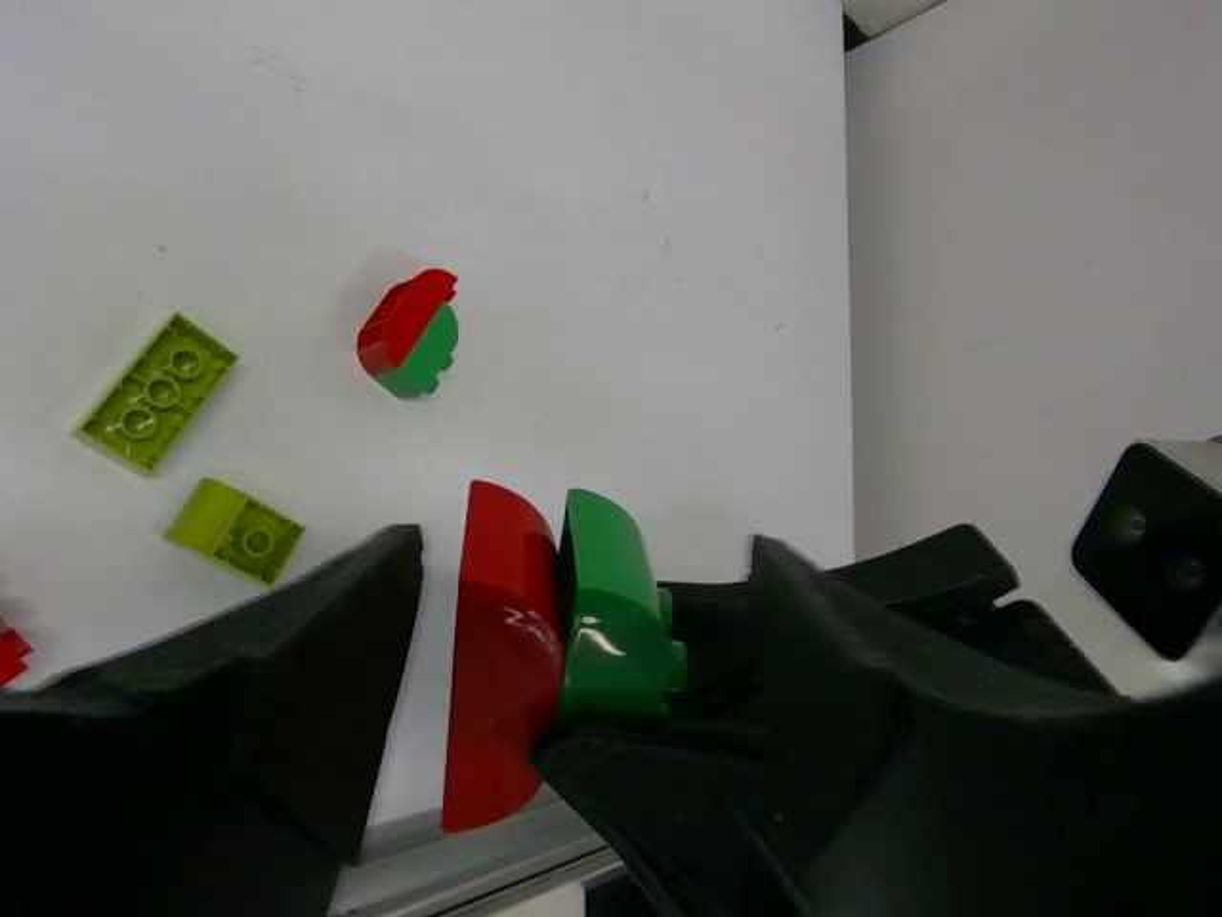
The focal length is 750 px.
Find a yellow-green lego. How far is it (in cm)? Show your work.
Location: (235, 530)
Edge pixels: (184, 505), (288, 557)
Span in the image = sqrt((288 - 184)^2 + (557 - 505)^2) = 116 px
True span ≈ 4.9 cm
Depth = focal length * true span / span in the image = 750 * 4.9 / 116 = 31.7 cm
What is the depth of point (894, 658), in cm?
8.4
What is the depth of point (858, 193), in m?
0.811
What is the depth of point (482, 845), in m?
0.434
